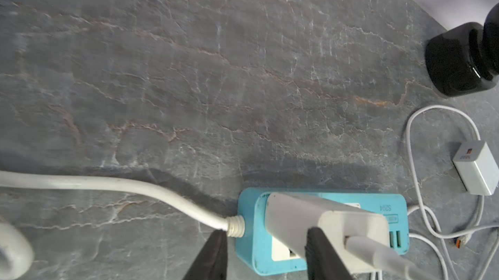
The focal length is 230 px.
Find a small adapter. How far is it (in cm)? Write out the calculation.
Position in the image: (475, 163)
Edge pixels: (460, 176), (494, 159)
Apparent size = sqrt((494 - 460)^2 + (176 - 159)^2) = 38 px
Real size: about 5.0 cm
Distance = focal length * real size / apparent size = 230 * 5.0 / 38 = 30.3 cm
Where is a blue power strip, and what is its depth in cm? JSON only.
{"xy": [256, 247], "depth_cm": 15.5}
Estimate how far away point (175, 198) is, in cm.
16.2
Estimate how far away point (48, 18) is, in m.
0.151
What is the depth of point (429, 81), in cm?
33.7
